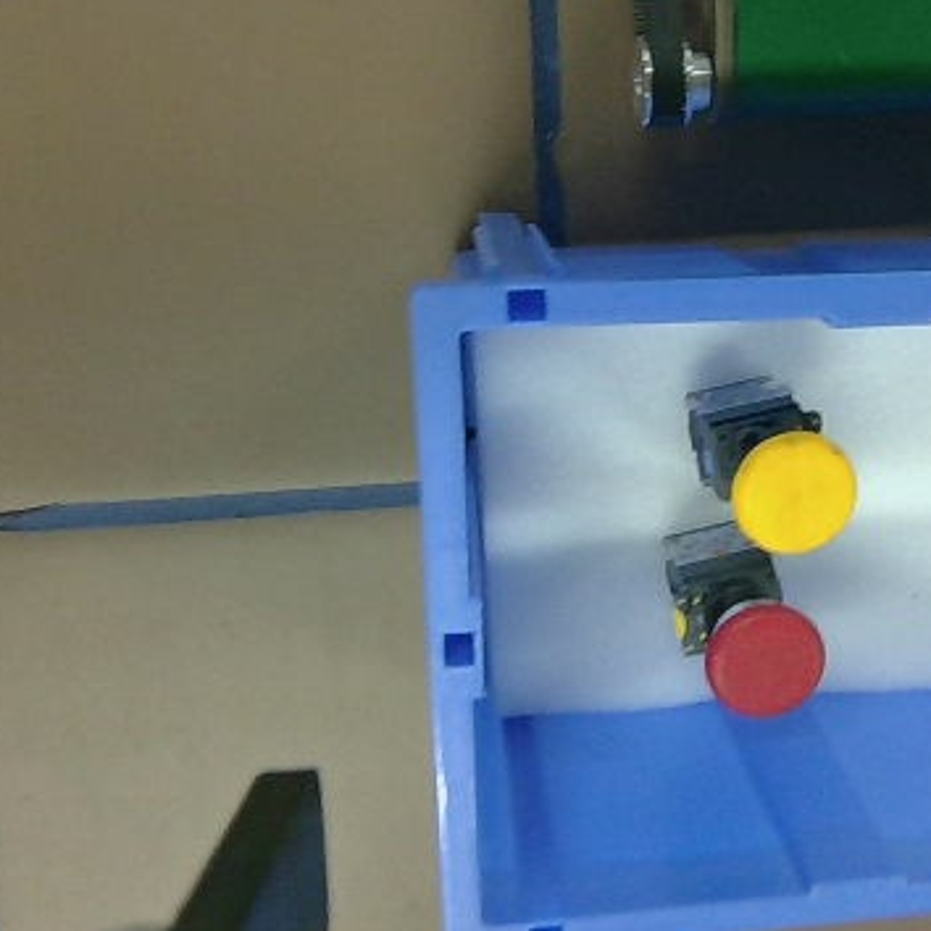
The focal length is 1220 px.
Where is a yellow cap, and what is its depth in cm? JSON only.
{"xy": [792, 487], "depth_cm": 38.2}
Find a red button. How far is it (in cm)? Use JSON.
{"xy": [763, 650], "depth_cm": 40.9}
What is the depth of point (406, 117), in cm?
42.9
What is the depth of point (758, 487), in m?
0.381
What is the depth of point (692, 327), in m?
0.432
